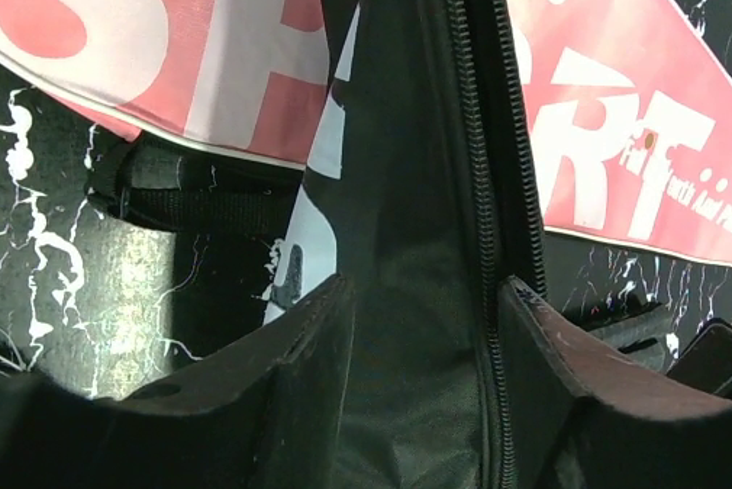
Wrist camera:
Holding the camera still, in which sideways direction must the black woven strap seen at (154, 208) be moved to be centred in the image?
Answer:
right
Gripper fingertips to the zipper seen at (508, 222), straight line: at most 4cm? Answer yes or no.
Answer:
yes
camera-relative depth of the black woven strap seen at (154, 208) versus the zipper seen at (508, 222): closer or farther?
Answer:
farther
